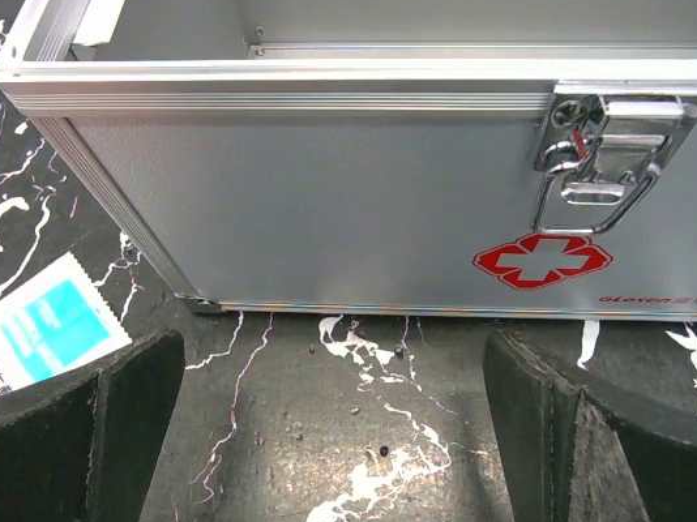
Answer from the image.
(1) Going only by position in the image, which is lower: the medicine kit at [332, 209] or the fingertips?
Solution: The fingertips.
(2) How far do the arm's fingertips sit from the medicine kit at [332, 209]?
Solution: 0.038 m.
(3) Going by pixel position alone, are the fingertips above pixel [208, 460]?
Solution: Yes.
